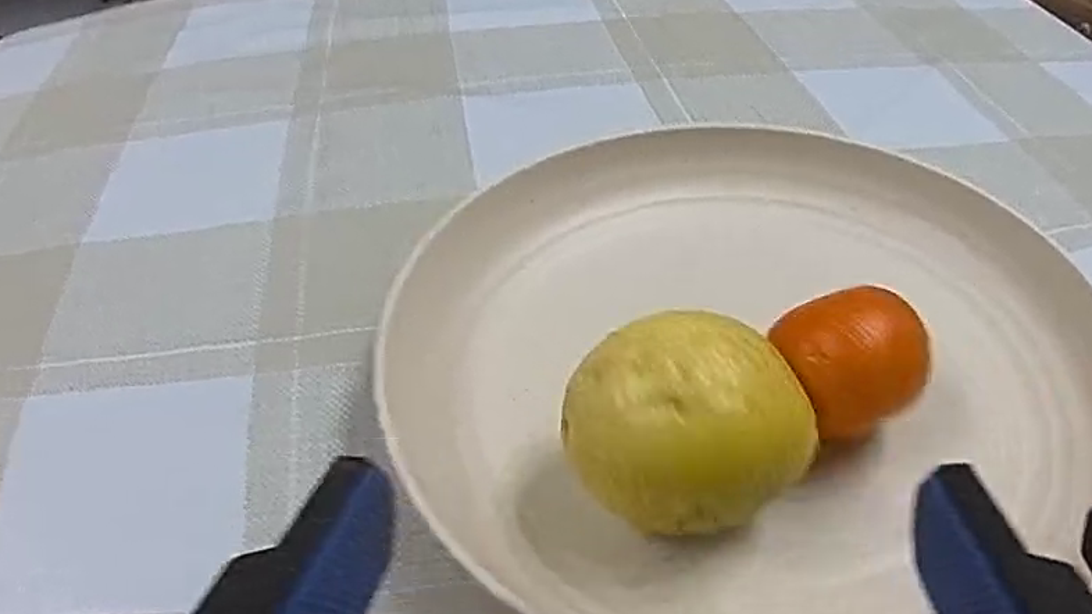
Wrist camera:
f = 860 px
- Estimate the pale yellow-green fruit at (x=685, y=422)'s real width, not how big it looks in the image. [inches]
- 2.1in.
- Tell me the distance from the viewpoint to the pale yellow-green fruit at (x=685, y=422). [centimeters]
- 18.2cm.
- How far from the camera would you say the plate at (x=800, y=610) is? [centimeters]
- 19.4cm.
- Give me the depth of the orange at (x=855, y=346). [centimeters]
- 21.7cm.
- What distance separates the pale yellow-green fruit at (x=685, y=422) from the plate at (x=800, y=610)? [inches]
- 2.4in.
